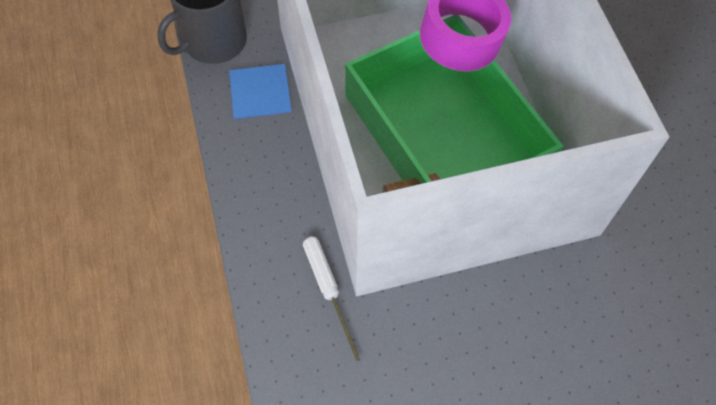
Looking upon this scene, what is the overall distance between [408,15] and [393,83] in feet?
0.392

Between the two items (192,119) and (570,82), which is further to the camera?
(192,119)

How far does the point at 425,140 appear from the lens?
37.73 inches

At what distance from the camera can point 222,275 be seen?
1752 millimetres

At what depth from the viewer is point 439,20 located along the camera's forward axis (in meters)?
0.890

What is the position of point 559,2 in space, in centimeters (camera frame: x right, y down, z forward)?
(22.3, -22.2, 84.8)

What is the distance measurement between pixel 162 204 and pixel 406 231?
120.5 cm

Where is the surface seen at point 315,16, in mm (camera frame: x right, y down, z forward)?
(-57, -250, 1025)

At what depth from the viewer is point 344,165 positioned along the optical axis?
0.698 metres

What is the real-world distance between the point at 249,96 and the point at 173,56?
3.713 feet

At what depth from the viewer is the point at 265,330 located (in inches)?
33.49

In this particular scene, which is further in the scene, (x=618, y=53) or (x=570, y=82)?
(x=570, y=82)

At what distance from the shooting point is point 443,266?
2.816 feet

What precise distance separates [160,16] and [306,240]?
1.418 meters

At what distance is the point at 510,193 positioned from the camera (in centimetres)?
73.0

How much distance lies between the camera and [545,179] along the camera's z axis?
0.722 meters

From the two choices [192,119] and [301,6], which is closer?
[301,6]
